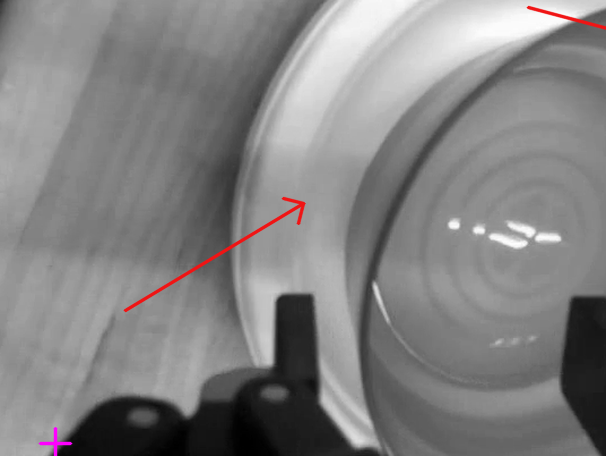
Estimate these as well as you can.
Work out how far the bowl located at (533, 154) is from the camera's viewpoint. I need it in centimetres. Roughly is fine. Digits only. 21
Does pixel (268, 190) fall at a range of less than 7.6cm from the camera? nope
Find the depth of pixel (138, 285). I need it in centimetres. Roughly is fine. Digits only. 20
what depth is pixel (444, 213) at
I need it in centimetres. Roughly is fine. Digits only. 20
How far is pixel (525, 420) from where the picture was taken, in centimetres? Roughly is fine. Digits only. 22
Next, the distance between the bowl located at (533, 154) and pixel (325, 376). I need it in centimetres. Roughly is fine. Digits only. 7
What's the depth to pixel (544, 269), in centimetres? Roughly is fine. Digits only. 22
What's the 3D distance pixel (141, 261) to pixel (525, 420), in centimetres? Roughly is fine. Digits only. 11
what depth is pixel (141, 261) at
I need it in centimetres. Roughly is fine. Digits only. 20
